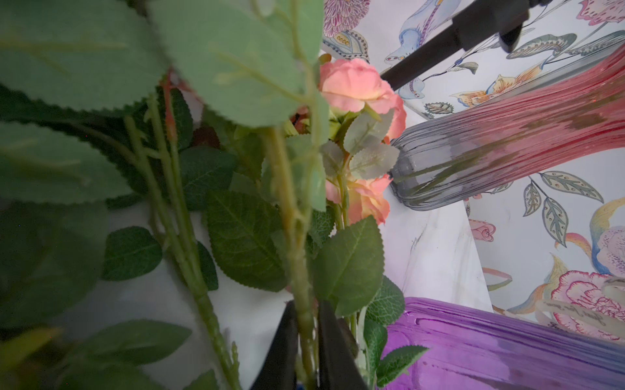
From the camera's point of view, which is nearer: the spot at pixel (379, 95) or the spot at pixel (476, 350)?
spot at pixel (379, 95)
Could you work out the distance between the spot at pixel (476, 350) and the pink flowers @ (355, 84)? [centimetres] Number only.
19.0
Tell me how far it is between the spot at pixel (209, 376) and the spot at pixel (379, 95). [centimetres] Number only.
14.5
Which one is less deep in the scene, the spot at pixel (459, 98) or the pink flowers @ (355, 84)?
pink flowers @ (355, 84)
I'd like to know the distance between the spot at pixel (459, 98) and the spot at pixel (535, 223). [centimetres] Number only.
29.5
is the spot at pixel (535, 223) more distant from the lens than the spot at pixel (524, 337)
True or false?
True
